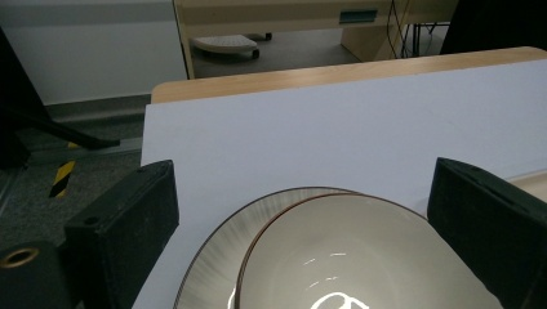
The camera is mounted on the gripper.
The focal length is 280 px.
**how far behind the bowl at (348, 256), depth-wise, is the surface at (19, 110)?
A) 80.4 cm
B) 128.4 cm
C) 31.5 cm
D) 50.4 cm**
A

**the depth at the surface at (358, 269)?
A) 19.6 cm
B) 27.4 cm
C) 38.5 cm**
A

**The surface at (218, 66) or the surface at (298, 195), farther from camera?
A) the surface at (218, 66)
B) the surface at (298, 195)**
A

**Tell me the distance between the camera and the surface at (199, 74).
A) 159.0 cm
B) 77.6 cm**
A

